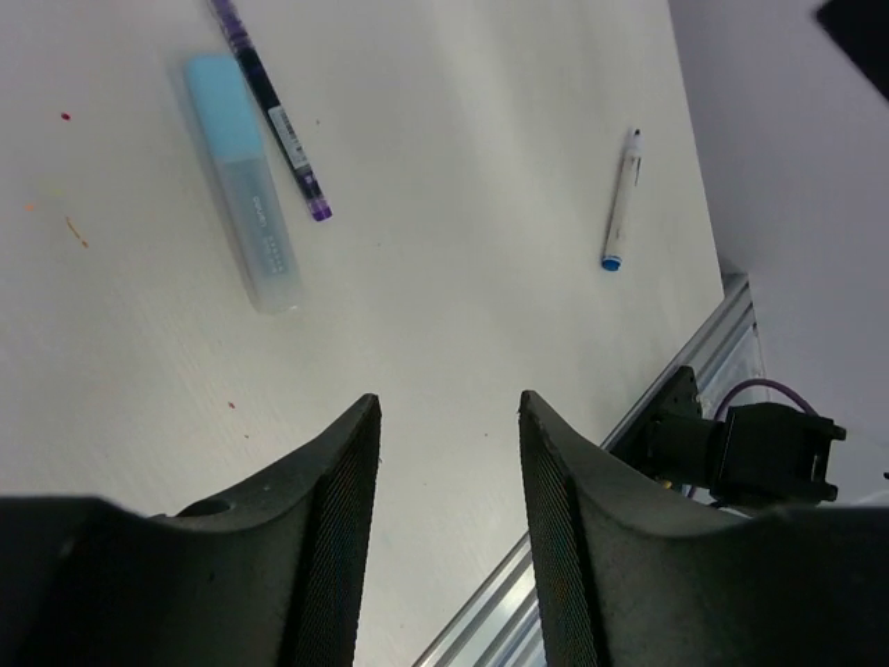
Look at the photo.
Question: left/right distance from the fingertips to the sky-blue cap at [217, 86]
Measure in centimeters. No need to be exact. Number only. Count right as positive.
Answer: -10

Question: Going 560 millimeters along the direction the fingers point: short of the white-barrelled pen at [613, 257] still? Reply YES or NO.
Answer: NO

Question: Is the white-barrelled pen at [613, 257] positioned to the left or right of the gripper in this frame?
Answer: right

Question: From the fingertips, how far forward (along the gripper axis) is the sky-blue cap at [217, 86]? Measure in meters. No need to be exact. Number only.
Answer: 0.16

